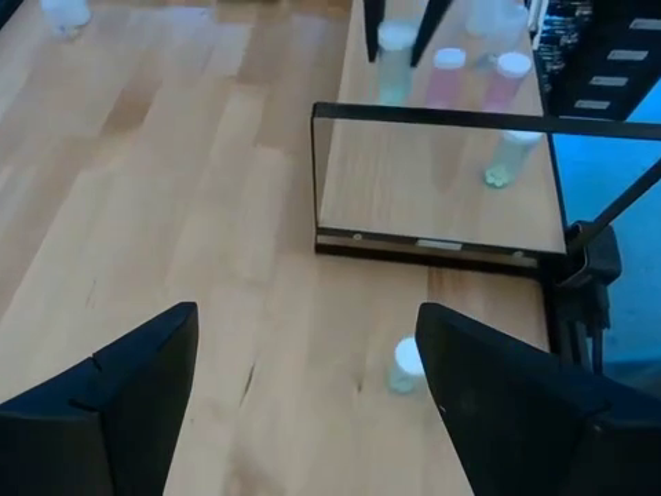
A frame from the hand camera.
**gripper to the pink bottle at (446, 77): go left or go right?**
right

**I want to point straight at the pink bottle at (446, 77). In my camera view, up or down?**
up

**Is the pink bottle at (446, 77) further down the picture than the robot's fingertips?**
No.

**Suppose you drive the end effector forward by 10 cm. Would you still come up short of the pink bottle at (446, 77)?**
Yes.

